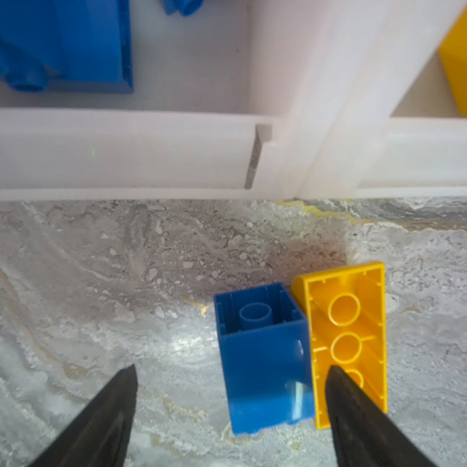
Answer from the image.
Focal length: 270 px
### If the blue lego located at (x=262, y=324) stays put and the yellow lego located at (x=339, y=297) is nudged sideways toward it, is the yellow lego located at (x=339, y=297) nudged right or left?
left

### From the camera's angle, does the blue lego located at (x=262, y=324) head right if it's pushed at the yellow lego located at (x=339, y=297)?
yes

